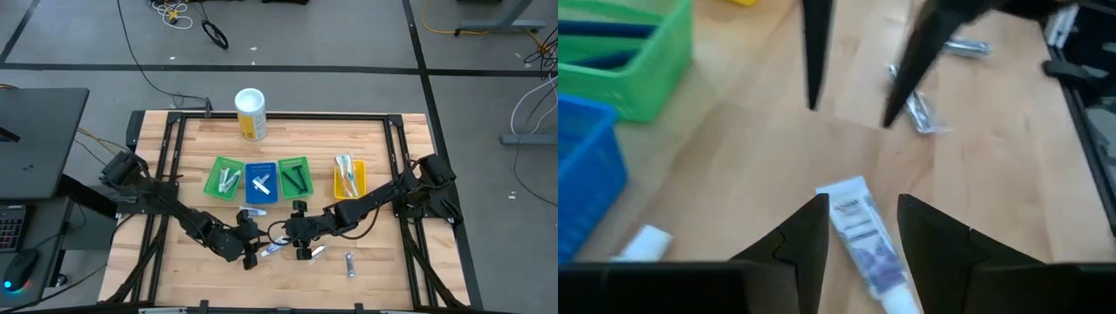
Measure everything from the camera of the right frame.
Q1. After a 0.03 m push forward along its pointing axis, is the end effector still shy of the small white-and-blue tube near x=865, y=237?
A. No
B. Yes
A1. B

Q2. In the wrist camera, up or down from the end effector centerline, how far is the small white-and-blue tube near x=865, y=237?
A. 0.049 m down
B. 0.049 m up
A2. A

